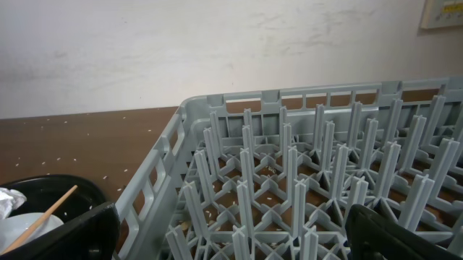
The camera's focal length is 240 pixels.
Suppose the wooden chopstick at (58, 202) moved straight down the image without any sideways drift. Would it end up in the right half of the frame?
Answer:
no
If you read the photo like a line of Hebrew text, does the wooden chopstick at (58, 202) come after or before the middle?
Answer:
after
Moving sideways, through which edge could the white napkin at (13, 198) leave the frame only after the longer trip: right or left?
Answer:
right
